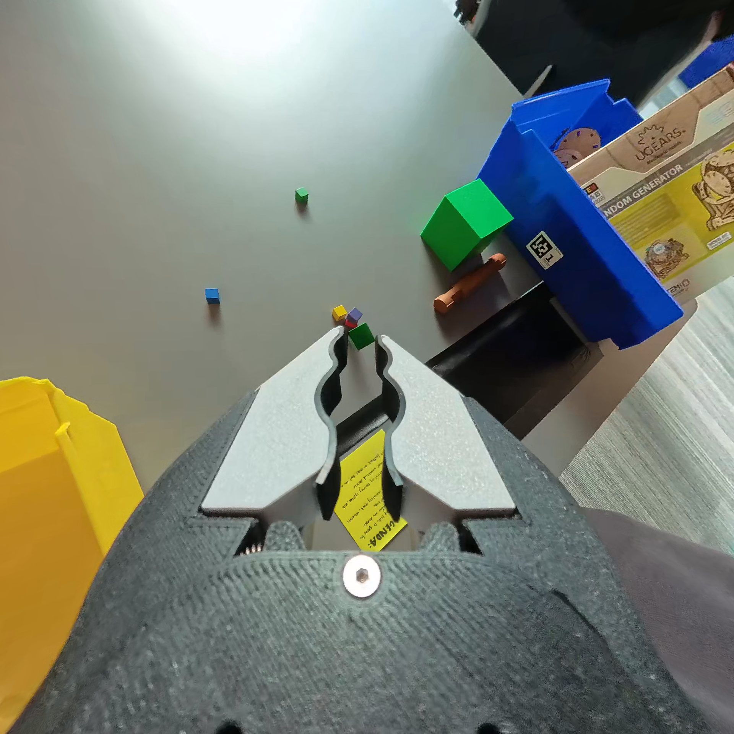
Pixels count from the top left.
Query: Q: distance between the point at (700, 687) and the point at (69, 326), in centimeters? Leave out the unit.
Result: 49.1
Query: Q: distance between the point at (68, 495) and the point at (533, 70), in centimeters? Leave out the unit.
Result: 92.2
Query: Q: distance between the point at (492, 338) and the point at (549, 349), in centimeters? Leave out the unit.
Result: 8.2
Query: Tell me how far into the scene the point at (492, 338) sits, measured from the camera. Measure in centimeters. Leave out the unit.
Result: 36.1
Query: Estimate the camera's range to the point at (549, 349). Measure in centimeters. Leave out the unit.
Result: 37.9
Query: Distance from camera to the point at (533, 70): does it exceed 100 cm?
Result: no
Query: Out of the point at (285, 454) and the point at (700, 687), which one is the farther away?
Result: point at (700, 687)
